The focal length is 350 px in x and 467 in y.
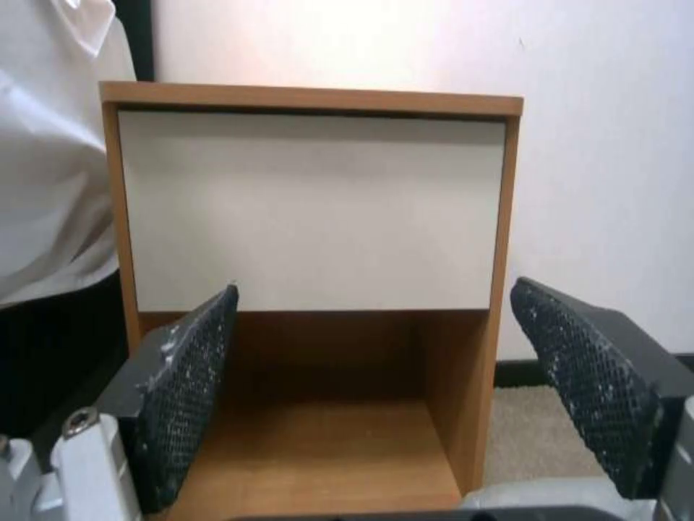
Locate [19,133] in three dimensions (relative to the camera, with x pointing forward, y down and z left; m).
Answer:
(0.297, -0.084, 0.280)

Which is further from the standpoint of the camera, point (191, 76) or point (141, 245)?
point (191, 76)

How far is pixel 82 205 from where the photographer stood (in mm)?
377

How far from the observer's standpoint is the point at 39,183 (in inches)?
12.53

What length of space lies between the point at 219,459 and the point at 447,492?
0.324 metres

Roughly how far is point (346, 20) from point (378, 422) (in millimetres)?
521

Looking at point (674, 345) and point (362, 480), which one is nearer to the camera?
point (362, 480)

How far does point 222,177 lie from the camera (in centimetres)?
33.8

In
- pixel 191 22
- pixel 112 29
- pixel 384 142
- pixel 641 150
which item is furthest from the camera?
pixel 641 150

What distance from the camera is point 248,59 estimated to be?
61.8 centimetres

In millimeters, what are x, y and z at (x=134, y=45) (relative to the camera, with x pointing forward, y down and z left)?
(566, -267, 347)

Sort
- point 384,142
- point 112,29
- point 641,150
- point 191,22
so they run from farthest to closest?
point 641,150, point 191,22, point 112,29, point 384,142

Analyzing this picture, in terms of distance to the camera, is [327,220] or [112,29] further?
[112,29]

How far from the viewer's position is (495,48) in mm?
652

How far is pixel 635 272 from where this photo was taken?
801 millimetres

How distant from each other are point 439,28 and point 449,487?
0.571 m

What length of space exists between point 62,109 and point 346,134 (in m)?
0.290

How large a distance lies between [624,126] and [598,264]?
22.4 cm

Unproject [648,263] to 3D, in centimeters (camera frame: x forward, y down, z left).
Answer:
(79.9, -0.2, -68.8)

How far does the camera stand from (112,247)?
1.365ft

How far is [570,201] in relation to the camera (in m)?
0.744

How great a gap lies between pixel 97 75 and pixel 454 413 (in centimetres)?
55.3

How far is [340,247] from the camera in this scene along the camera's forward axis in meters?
0.361
